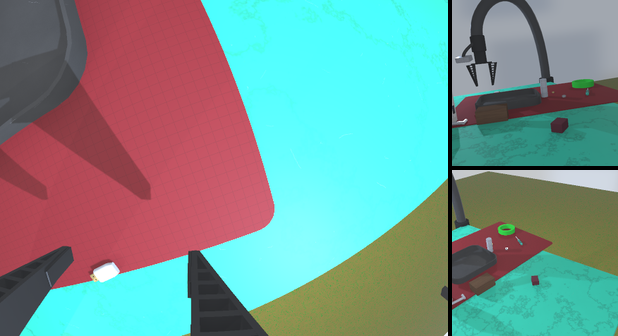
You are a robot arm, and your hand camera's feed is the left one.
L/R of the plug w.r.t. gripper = left
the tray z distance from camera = 148 millimetres
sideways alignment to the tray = 133 millimetres to the left
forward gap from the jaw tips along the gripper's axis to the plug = 43 millimetres
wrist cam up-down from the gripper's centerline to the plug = 42 millimetres down
